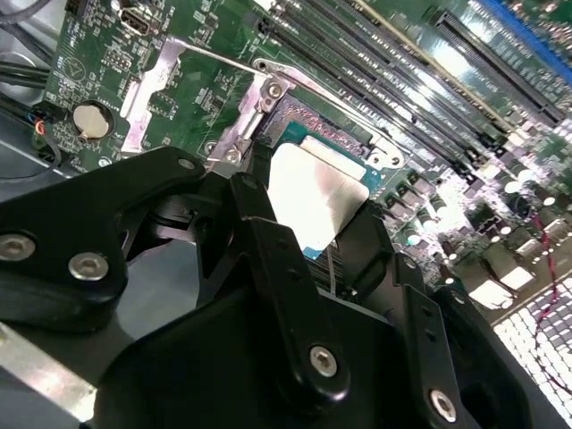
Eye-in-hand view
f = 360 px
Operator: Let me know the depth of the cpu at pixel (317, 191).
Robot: 0.145 meters
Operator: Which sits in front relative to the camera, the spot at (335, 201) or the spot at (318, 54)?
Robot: the spot at (335, 201)
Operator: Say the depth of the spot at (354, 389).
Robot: 0.067 meters
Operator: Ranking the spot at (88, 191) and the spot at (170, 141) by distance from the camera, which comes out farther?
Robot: the spot at (170, 141)
